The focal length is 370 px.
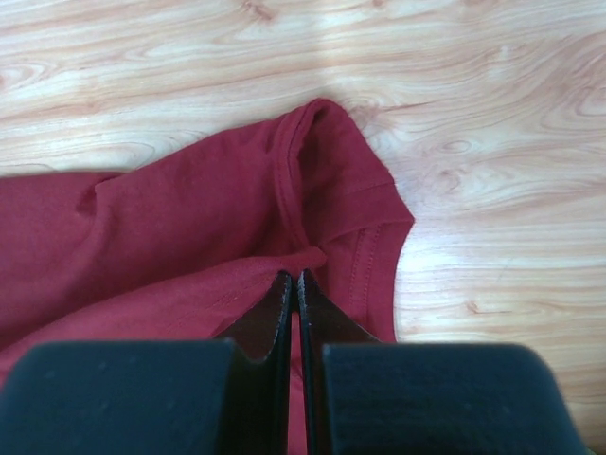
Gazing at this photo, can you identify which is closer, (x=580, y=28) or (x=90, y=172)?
(x=580, y=28)

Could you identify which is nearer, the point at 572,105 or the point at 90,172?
the point at 572,105

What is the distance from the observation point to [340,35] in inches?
6.95

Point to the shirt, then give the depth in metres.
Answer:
(171, 228), 0.201 metres

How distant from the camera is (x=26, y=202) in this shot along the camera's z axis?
8.18 inches

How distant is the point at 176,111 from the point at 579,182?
21.2 cm

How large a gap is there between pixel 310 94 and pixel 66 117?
13.4 cm

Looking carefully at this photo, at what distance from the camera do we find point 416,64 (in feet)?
0.581

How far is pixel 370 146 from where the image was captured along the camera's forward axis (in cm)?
19.0

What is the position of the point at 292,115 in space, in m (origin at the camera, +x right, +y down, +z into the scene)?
(-0.003, -0.053, 0.174)

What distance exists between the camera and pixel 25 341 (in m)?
0.225

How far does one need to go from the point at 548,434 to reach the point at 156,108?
0.206 m

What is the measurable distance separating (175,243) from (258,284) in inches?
2.07

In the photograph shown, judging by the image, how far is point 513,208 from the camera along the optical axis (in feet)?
0.629

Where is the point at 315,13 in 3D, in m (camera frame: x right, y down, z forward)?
(0.008, -0.102, 0.175)

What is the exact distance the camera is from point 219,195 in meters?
0.193

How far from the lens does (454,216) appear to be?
19.6cm
